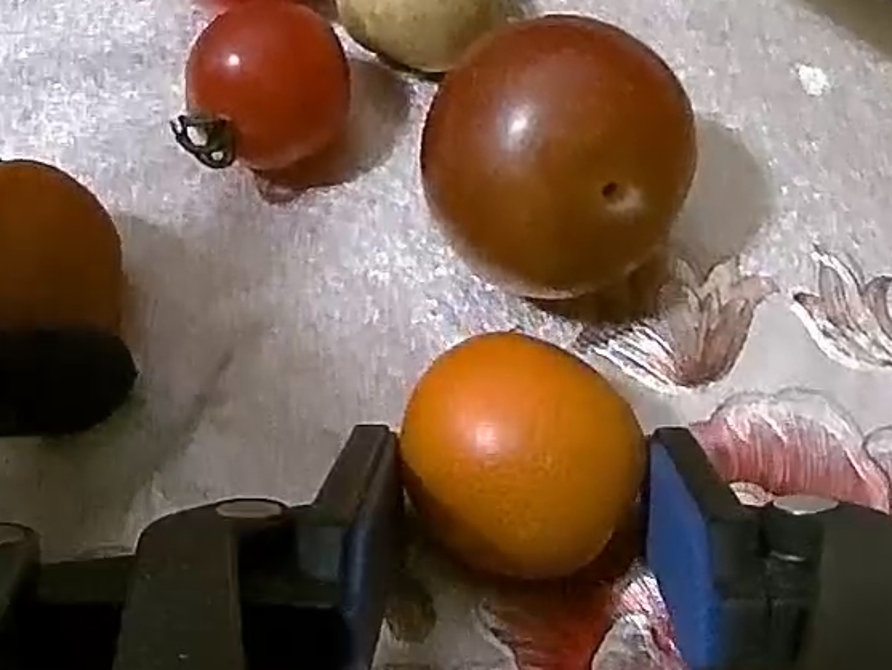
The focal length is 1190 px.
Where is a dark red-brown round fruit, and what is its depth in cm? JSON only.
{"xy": [562, 143], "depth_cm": 16.2}
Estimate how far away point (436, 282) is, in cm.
18.8
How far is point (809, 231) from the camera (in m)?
0.189
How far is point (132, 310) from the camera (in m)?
0.188
